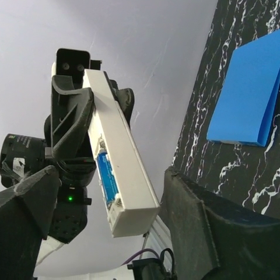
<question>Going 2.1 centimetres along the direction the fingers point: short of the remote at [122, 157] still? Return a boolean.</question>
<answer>false</answer>
